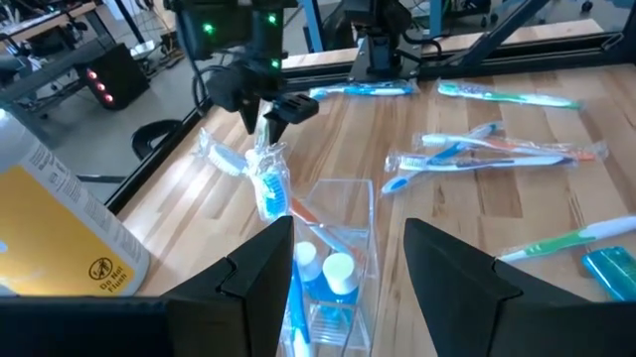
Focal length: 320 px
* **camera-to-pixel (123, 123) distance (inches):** 109
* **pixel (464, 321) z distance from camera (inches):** 3
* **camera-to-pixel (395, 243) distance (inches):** 13
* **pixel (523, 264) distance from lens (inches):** 11
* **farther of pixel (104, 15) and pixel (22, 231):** pixel (104, 15)
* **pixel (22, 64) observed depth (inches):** 108
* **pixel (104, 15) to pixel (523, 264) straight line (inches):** 177
